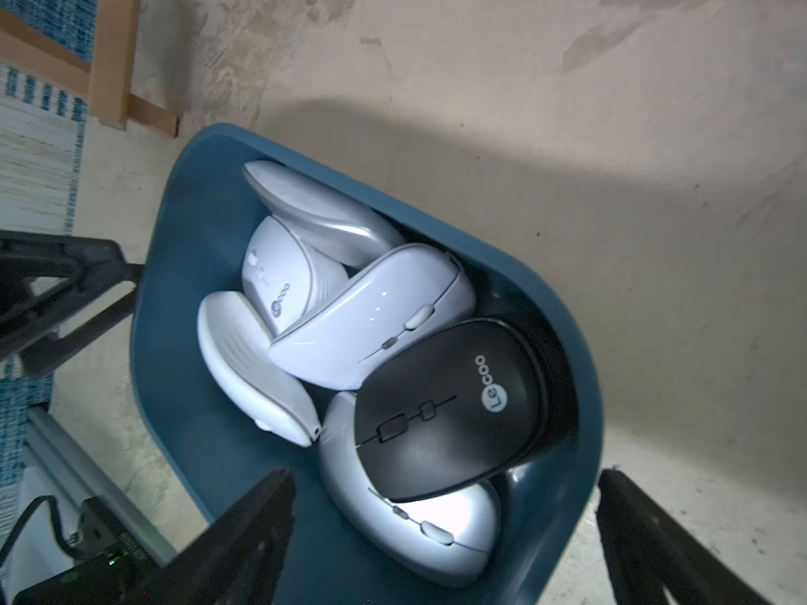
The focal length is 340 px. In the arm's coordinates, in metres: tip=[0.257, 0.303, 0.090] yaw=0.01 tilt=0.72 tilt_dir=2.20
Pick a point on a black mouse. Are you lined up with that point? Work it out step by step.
Black mouse: pixel (454, 407)
Going straight down, the gripper lands at: (487, 458)
Offset right in the image ≈ -0.012 m
Offset up in the image ≈ 0.015 m
Image right, in the arm's axes = (cos(yaw), sin(yaw)) = (cos(0.01), sin(0.01)) = (1.000, 0.010)
Image up, in the arm's axes = (-sin(yaw), cos(yaw)) = (-0.010, 1.000)
Move = offset right · image right + offset up · image up = -0.012 · (1.000, 0.010) + 0.015 · (-0.010, 1.000) = (-0.012, 0.015) m
Target = tip + move = (0.257, 0.303) + (-0.012, 0.015) = (0.245, 0.318) m
Length of the move = √((-0.012)² + 0.015²) = 0.019 m
Lined up (within 0.02 m)? 0.019 < 0.02, so yes
